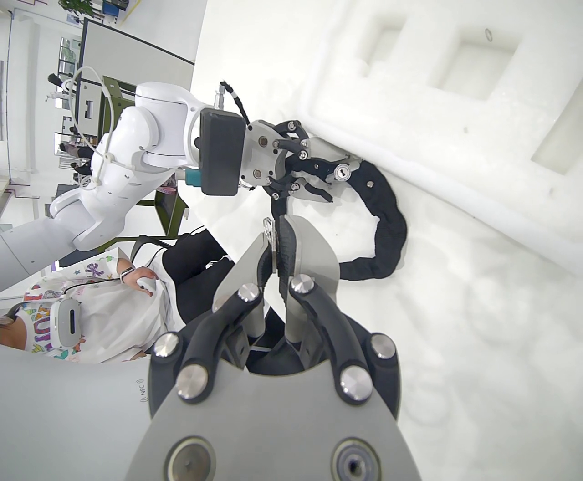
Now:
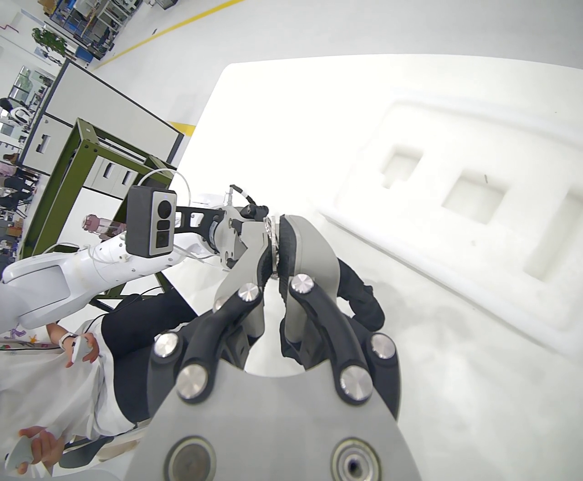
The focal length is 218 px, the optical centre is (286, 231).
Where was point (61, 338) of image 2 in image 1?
[131, 270]
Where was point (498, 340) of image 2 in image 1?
[496, 255]
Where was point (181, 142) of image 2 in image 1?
hidden
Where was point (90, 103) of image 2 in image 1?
[116, 60]
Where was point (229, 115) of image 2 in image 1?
[220, 35]
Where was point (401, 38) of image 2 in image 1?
out of view
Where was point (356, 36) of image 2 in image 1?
out of view
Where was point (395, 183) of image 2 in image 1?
[375, 67]
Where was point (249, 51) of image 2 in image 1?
out of view
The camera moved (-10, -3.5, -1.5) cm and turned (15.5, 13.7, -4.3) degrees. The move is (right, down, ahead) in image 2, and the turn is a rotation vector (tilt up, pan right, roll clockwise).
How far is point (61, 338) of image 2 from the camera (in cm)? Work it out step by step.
Match in image 1: (131, 270)
Lens distortion: too large to triangulate
Depth by eye ≈ 59.9 cm
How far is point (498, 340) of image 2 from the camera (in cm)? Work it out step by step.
Match in image 1: (496, 255)
Lens distortion: too large to triangulate
Depth by eye ≈ 22.1 cm
